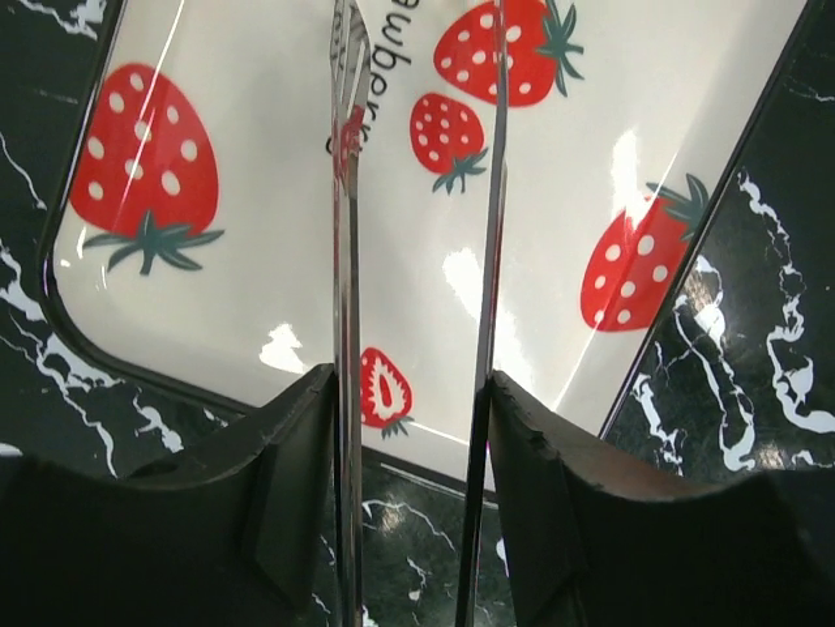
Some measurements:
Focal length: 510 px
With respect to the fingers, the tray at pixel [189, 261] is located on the left.
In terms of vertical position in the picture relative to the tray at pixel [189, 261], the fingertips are further down.
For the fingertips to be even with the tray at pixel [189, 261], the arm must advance 3.3 in.
